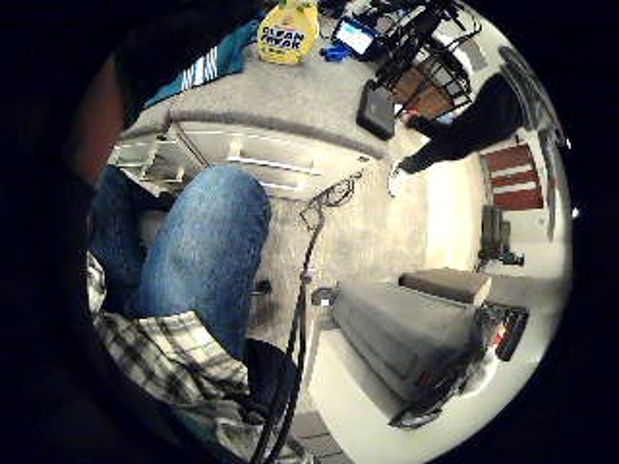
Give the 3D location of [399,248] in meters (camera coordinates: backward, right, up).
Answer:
(-0.916, 0.591, -0.173)

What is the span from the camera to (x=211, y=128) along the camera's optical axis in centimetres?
17.7

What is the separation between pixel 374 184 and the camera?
2.988 ft

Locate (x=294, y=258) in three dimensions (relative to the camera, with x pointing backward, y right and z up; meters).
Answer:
(-0.727, -0.097, -0.176)

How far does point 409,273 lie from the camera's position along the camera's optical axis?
2.972 ft

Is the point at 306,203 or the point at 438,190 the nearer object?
the point at 306,203

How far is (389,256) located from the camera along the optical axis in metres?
0.891

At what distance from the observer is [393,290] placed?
0.690 meters

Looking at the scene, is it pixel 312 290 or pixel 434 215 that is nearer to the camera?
pixel 312 290

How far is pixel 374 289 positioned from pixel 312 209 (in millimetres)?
550

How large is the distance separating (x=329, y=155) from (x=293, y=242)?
536mm

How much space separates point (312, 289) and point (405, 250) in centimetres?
70.0

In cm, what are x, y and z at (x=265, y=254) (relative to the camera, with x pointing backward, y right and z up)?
(-70.6, -24.2, -15.5)

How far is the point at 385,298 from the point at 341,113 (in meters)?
0.698

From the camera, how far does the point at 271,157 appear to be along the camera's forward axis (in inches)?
11.56

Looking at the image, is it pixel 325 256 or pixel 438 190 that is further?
pixel 438 190

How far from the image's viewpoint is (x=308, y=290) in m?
0.764

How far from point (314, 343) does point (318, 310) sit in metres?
0.194

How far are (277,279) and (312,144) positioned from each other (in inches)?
25.87

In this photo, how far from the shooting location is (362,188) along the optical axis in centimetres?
88.9

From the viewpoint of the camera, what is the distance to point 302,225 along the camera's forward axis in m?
0.748

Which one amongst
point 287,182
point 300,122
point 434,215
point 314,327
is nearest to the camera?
point 300,122

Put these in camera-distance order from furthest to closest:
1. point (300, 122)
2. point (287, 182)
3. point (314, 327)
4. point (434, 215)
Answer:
point (434, 215) > point (314, 327) > point (287, 182) > point (300, 122)
